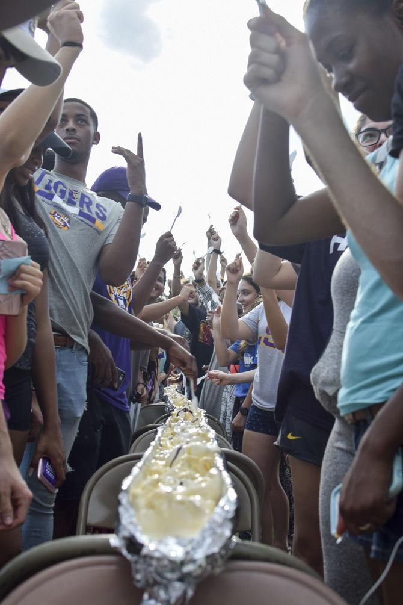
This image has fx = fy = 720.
Input: Is the gray t-shirt at (x=74, y=247) set back farther from the camera than the baseball cap at (x=118, y=184)? Yes or no?
Output: No
Input: Please report the distance between the lens and point (x=359, y=389). Answer in a sentence.
Output: It's roughly 4.5 ft from the lens.
Input: Which is at less depth: point (x=14, y=140) or the blue jeans at (x=70, y=430)? Answer in a sentence.
Output: Point (x=14, y=140) sits closer.
Input: Which has the larger depth value, point (x=5, y=247) or point (x=281, y=412)? Answer in a sentence.
Output: My answer is point (x=281, y=412).
Input: The gray t-shirt at (x=74, y=247) from point (x=359, y=389), distance? Answer in a sentence.
Output: It comes to 4.1 ft.
Input: How far is the baseball cap at (x=118, y=184) to point (x=14, y=140)? Answer in a sentence.
Output: That's roughly 4.4 ft.
